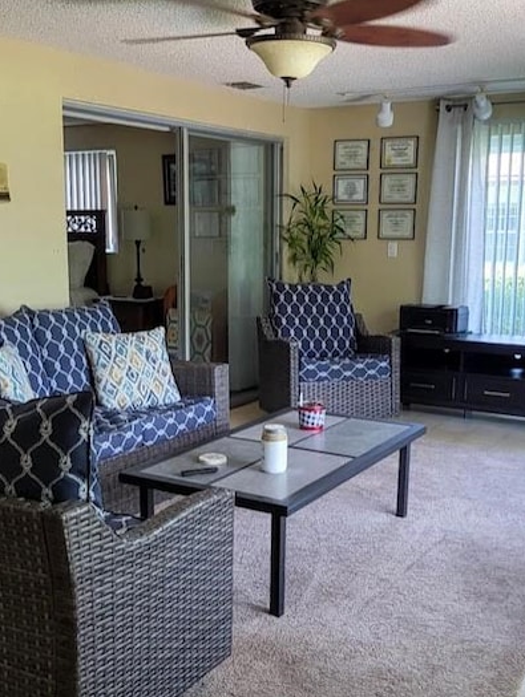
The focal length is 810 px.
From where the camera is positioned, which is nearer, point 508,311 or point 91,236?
point 508,311

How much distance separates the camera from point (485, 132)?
6.07 meters

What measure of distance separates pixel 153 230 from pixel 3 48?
9.07 feet

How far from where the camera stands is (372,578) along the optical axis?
3.19m

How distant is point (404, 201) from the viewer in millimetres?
6556

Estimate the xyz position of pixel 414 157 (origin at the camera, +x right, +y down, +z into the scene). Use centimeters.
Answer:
(120, -151, 647)

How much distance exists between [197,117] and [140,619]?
427 centimetres

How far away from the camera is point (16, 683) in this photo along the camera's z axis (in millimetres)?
1957

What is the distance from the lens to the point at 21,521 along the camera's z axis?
183 cm

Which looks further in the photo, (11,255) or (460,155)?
(460,155)

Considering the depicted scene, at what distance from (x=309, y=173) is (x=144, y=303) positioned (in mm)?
1787

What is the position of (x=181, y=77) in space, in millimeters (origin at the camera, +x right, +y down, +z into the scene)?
(-538, -1796, 5409)

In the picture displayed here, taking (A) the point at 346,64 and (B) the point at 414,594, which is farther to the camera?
(A) the point at 346,64

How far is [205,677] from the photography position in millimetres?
2489

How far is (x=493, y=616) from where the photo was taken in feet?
9.49

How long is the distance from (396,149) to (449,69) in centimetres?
141

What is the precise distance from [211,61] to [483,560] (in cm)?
322

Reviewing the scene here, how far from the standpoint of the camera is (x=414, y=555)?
3.41 metres

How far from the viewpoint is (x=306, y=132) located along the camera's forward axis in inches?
272

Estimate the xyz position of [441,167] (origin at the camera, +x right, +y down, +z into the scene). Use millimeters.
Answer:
(1368, -1377, 6234)

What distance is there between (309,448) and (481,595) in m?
0.88

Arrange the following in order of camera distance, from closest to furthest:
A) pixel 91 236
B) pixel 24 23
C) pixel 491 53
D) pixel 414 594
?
1. pixel 414 594
2. pixel 24 23
3. pixel 491 53
4. pixel 91 236

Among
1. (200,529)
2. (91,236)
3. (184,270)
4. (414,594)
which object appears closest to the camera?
(200,529)
